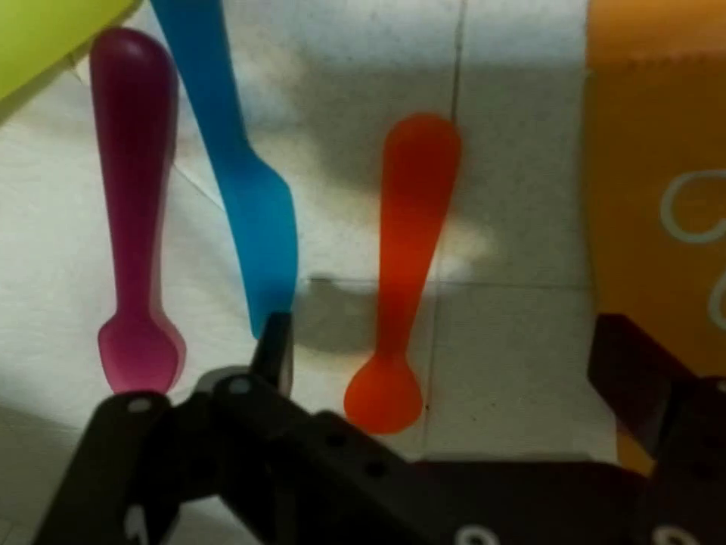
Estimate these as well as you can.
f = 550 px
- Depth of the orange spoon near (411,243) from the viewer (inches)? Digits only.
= 7.2
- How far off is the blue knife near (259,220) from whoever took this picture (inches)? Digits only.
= 7.2
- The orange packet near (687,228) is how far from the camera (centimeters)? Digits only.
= 16.0
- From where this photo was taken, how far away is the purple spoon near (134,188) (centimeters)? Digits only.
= 17.3
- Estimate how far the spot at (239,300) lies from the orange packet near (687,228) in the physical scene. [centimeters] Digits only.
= 14.8
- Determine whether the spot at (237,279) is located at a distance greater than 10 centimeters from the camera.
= Yes
